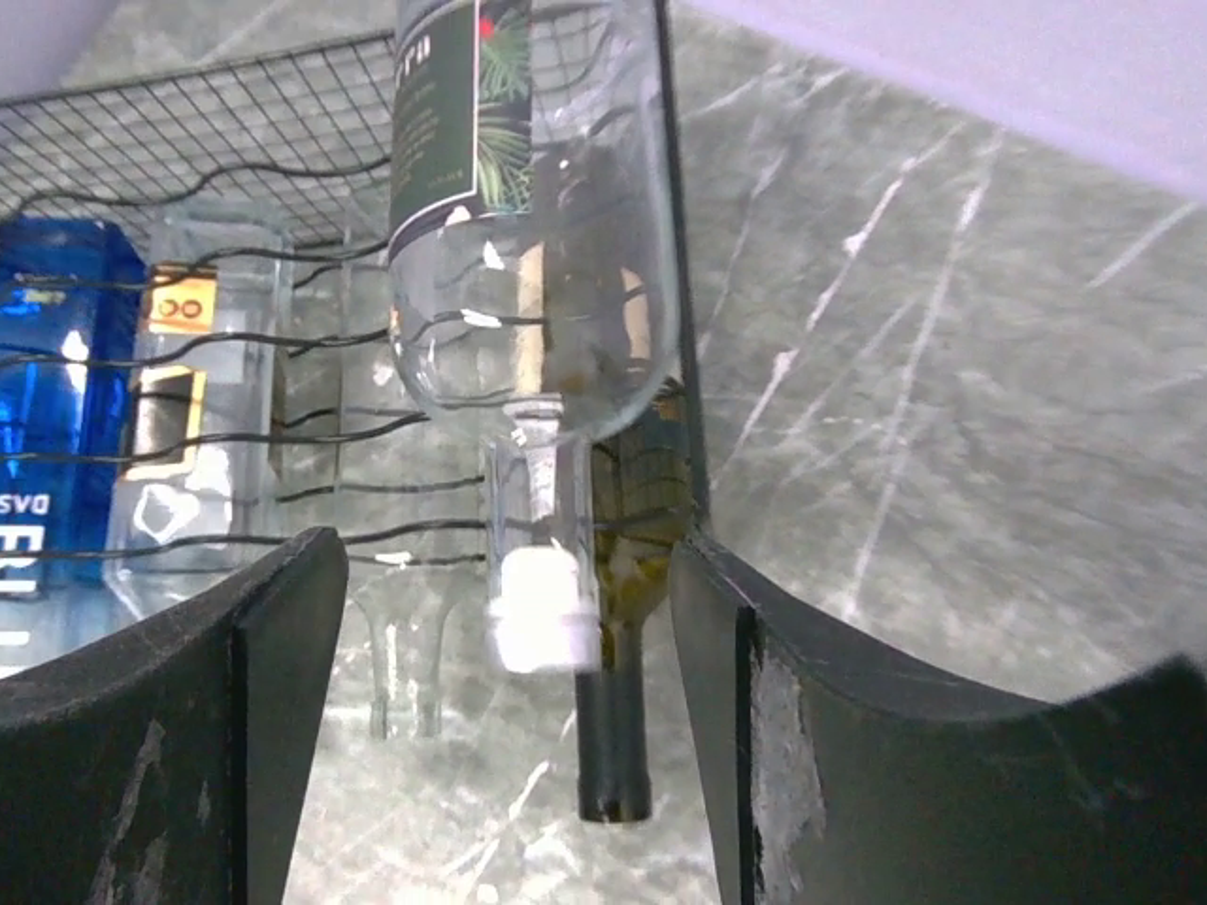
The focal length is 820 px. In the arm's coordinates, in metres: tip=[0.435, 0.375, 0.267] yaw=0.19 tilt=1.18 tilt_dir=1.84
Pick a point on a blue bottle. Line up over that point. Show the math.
Blue bottle: at (25, 436)
Spot straight below the gripper: (574, 603)
Offset right in the picture ≈ -0.276 m
Offset up in the picture ≈ 0.094 m
Picture right, in the arm's axes = (cos(yaw), sin(yaw)) = (cos(0.19), sin(0.19)) = (0.982, 0.189)
Picture up, in the arm's axes = (-sin(yaw), cos(yaw)) = (-0.189, 0.982)
Move = offset right * picture right + offset up * picture up = -0.276 * (0.982, 0.189) + 0.094 * (-0.189, 0.982) = (-0.289, 0.040) m
Target = tip + move = (0.435, 0.375) + (-0.289, 0.040) = (0.146, 0.415) m
Distance to move = sqrt((-0.289)^2 + 0.040^2) = 0.292 m
Already lined up (within 0.02 m)? 0.292 >= 0.02, so no
